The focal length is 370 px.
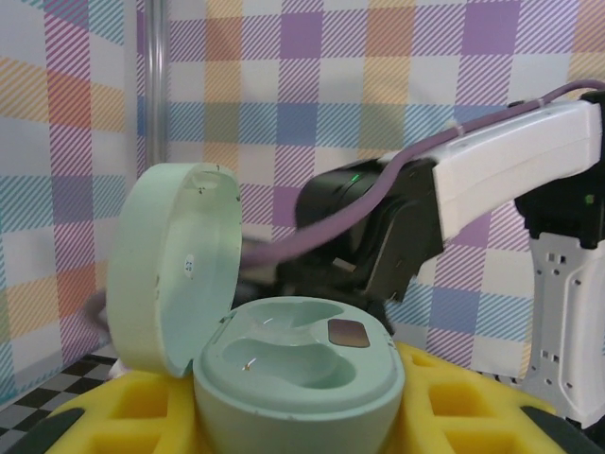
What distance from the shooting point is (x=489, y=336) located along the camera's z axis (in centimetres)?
72.5

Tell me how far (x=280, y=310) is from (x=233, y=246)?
0.95 inches

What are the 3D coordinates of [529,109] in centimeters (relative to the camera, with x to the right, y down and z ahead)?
(19.5, -10.0, 30.9)

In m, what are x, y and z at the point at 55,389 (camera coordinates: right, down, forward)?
(-0.352, 0.234, 0.535)

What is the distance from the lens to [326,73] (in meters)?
0.754

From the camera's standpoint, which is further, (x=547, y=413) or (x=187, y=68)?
(x=187, y=68)

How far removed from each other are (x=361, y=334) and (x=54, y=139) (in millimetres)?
734

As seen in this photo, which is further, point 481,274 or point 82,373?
point 481,274

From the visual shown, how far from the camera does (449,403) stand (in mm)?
70

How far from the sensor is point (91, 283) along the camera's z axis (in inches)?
29.52

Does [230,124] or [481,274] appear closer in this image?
[481,274]

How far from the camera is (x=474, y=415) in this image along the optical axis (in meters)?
0.068

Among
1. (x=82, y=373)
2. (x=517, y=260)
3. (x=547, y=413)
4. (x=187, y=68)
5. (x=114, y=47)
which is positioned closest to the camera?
(x=547, y=413)

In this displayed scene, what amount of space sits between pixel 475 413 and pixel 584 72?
78.6cm

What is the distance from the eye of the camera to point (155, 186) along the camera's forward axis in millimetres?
62

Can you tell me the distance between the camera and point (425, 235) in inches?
8.00

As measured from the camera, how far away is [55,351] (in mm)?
679

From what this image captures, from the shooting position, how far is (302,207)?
236mm

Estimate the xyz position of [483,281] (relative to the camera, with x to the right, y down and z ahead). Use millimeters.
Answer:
(362, 103, 717)

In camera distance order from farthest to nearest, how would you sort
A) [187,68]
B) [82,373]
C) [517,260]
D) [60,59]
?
1. [187,68]
2. [517,260]
3. [60,59]
4. [82,373]

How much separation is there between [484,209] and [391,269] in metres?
0.095

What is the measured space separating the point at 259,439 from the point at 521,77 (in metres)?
0.784

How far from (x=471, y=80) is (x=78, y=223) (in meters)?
0.787
